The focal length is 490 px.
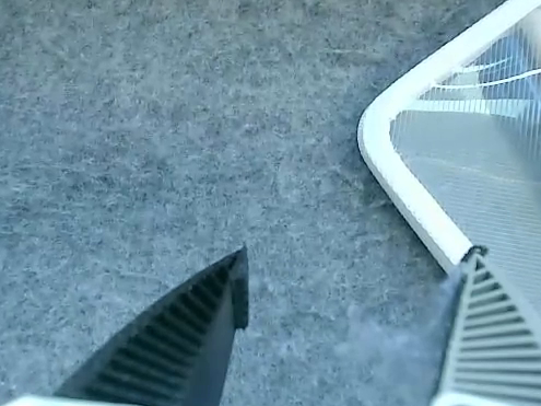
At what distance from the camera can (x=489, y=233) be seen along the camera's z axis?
20.9cm

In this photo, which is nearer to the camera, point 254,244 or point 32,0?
point 254,244

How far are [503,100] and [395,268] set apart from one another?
3.61 inches

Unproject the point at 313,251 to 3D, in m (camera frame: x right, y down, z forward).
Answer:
(0.018, 0.020, 0.206)

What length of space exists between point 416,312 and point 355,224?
0.139 ft

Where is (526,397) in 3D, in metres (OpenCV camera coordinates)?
(0.040, 0.030, 0.078)

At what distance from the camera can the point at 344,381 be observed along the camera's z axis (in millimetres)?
195

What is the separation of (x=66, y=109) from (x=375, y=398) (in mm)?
178

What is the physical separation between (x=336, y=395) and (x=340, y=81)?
0.133 meters

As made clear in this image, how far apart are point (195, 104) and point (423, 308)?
13.0 cm

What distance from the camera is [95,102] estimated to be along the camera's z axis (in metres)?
0.221

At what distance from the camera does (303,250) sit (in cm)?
20.6

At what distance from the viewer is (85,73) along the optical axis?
0.735ft

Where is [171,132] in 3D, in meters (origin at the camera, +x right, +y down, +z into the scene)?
(-0.044, -0.031, 0.218)

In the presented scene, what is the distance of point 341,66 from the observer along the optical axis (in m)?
0.226

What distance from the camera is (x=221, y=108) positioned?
22.1 centimetres

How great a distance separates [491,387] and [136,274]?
0.152m

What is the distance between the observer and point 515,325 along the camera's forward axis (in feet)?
0.310

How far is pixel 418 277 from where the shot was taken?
8.04 inches

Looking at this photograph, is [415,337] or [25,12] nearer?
[415,337]

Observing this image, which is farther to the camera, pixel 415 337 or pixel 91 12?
pixel 91 12
